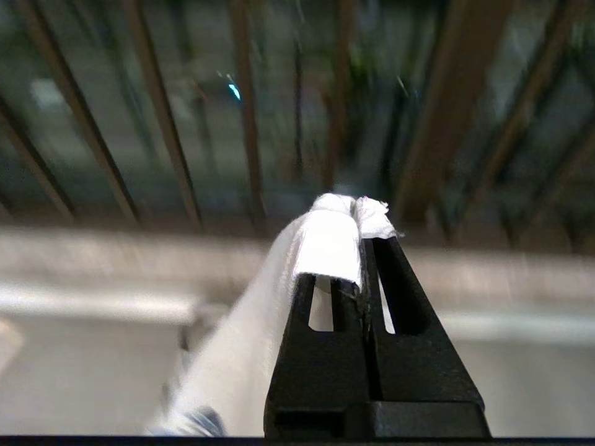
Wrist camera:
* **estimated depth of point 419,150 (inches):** 25.3
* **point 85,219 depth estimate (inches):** 33.8
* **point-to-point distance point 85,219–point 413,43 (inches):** 28.4
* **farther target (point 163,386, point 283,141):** point 163,386
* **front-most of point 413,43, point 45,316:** point 413,43
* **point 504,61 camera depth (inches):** 21.4
